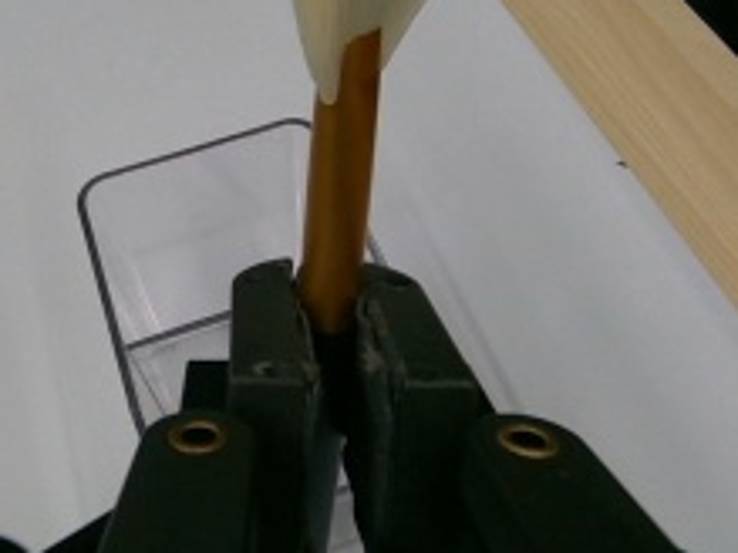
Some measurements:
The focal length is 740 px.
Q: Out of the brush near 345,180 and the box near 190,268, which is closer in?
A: brush
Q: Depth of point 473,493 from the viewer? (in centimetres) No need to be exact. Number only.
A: 7
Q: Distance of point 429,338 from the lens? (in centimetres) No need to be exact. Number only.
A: 9
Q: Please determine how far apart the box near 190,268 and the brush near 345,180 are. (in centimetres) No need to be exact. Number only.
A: 12
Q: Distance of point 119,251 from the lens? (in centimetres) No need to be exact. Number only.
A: 18
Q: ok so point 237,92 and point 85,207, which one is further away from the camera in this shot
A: point 237,92
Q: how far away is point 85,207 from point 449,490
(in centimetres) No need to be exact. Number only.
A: 12
